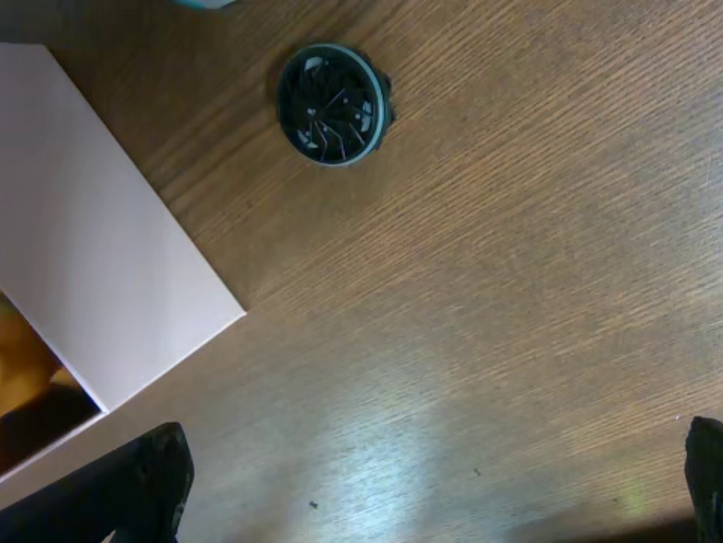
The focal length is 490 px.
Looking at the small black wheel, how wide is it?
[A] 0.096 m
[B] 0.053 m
B
